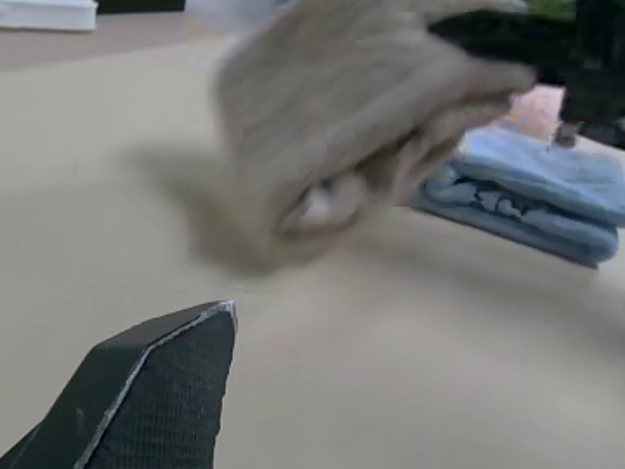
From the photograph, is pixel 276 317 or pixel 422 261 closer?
pixel 276 317

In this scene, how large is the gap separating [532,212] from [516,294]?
8.7cm

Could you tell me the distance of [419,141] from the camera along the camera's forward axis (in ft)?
1.013

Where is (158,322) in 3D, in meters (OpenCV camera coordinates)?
(-0.019, 0.011, 0.090)

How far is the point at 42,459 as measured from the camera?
64mm

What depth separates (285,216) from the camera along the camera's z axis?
31.6 centimetres

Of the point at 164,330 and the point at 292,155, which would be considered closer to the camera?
the point at 164,330

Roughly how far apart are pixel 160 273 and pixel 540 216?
244mm

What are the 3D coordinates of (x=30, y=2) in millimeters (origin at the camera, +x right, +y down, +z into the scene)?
(-236, -196, 619)

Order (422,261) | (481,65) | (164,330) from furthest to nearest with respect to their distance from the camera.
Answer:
(422,261) → (481,65) → (164,330)

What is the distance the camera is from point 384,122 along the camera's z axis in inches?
11.76

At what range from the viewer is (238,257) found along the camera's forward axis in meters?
0.337

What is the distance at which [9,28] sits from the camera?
619 millimetres

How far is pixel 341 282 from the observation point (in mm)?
334

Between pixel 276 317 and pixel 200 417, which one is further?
pixel 276 317

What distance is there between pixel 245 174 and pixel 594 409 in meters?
0.187

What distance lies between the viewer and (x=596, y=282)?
40.0 centimetres

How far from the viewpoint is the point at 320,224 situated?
0.319 metres

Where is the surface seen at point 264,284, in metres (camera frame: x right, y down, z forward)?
(-0.021, 0.023, 0.319)

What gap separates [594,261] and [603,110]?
15.1 cm

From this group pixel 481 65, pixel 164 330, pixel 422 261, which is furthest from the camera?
pixel 422 261

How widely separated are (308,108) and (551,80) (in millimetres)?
110

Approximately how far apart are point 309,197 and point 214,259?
5.7 cm
